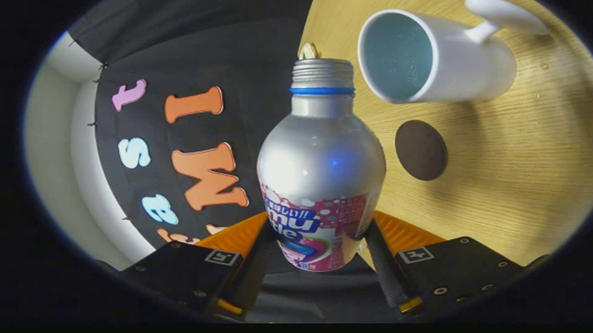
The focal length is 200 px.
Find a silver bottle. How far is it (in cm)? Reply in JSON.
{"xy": [320, 157], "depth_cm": 8.4}
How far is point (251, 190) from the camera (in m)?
0.735
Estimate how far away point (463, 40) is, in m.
0.067
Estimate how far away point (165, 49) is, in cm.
60.1
